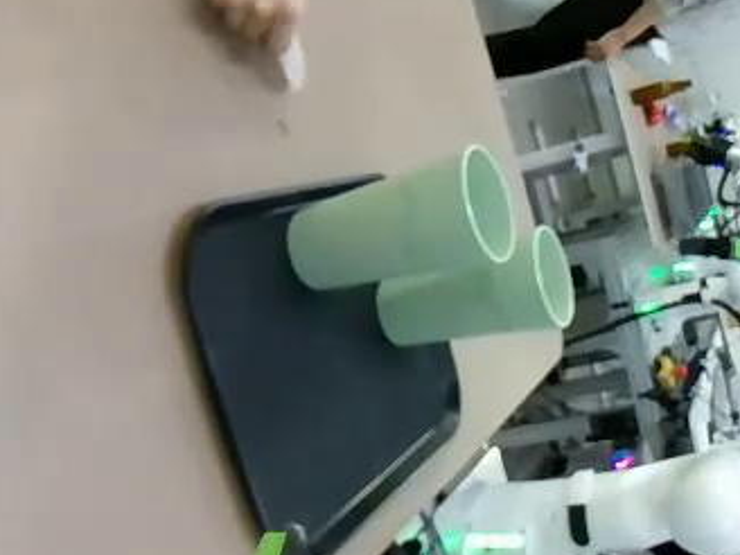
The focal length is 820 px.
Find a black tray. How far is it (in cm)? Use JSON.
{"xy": [332, 413], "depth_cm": 62.8}
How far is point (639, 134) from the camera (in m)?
2.361
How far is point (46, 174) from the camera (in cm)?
41.5
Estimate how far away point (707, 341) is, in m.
2.873
